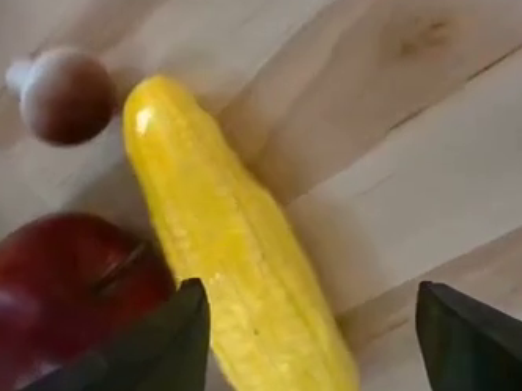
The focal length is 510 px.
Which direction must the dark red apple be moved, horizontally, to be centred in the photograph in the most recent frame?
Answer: Right.
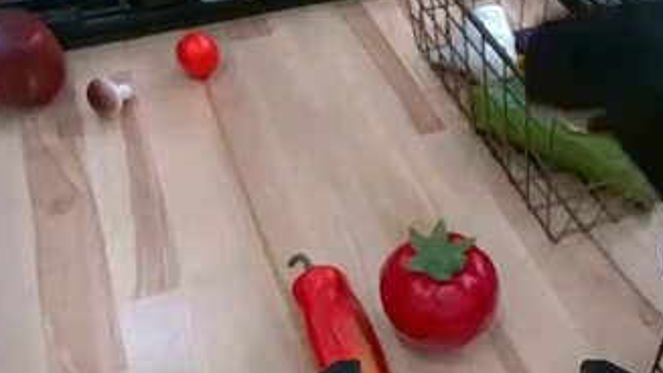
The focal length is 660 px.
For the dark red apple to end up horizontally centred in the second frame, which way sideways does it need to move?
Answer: Right.
